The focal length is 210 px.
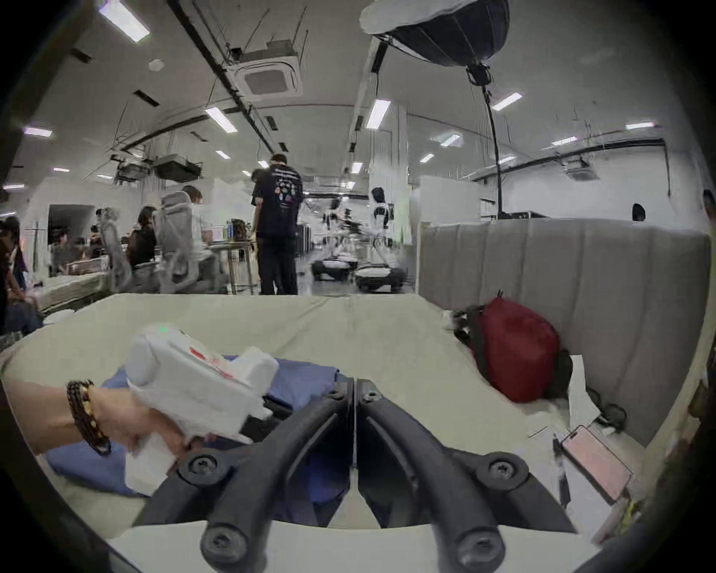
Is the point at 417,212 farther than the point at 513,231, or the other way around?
the point at 417,212

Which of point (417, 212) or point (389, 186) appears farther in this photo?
point (389, 186)

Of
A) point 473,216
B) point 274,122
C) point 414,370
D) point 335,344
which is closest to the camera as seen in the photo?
point 414,370

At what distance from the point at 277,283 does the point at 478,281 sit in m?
1.670

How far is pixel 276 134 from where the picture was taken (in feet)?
18.013

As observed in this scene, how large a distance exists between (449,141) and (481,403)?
25.801ft

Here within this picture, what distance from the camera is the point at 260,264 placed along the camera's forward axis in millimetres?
1765

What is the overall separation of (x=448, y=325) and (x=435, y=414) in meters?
0.375

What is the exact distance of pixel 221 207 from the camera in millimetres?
5512

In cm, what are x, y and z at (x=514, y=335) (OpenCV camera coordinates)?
(30.1, 9.3, 33.2)

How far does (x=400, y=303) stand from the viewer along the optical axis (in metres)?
0.904

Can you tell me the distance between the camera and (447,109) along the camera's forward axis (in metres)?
4.273

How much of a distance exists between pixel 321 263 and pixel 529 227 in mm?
3534

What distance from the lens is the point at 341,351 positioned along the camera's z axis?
495 mm

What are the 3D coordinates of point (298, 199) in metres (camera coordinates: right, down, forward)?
(-0.534, -0.775, 1.743)

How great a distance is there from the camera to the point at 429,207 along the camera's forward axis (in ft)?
9.291

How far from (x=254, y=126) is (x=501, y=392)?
5808 millimetres

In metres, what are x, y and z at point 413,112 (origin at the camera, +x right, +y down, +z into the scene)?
(1.678, -5.253, 4.848)

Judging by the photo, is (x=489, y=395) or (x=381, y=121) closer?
(x=489, y=395)

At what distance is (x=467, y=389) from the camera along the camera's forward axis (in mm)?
344

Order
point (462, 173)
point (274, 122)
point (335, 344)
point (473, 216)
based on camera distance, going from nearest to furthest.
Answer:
point (335, 344)
point (473, 216)
point (274, 122)
point (462, 173)

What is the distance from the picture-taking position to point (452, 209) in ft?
9.207

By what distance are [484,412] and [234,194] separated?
7.562 meters
